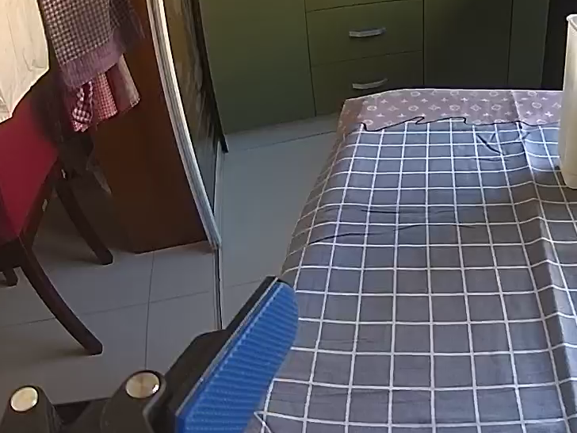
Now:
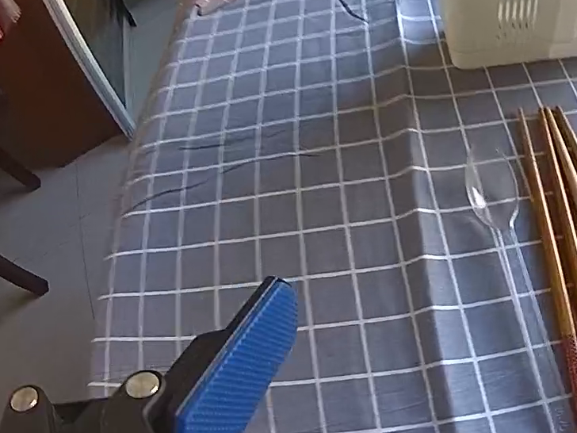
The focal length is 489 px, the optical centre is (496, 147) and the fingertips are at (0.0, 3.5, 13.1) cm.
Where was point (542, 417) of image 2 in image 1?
out of view
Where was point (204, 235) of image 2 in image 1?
[384, 264]
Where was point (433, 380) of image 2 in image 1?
[557, 357]
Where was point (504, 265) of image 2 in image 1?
out of view
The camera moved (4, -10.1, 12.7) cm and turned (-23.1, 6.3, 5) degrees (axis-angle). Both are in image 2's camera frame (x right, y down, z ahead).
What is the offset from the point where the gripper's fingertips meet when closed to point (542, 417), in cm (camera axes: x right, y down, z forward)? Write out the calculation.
Same point in image 1: out of view, so can't triangulate
Estimated depth ~ 19.9 cm
Right of the camera ~ 2.1 cm
Down from the camera ~ 12.3 cm
From the fingertips = (right, down, depth) - fingertips = (2.1, 12.3, 19.9) - (0.0, 3.5, 13.1) = (2.1, 8.8, 6.8) cm
Between the fingers? no
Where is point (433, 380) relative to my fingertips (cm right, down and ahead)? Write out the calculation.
Same point in image 1: (557, 357)
Lens distortion: large, but it has little effect on this depth
Without the rotation = (557, 357) rotated by (23.1, -6.3, -5) degrees = (508, 144)
Disparity in y = 144 - 380 = -236 px
Pixels from centre = 144 - 147 = -3 px
Depth = (focal length * move down - pixels from centre * move ahead) / disparity = (489 * (-10.1) - (-3) * 12.7) / (-236) = (-4938.9 - (-38.1)) / (-236) = -4900.8 / (-236) = 20.8 cm
Right of the camera ~ -2.9 cm
Down from the camera ~ 10.8 cm
From the fingertips = (right, down, depth) - fingertips = (-2.9, 10.8, 20.8) - (0.0, 3.5, 13.1) = (-2.9, 7.3, 7.7) cm
Between the fingers? no
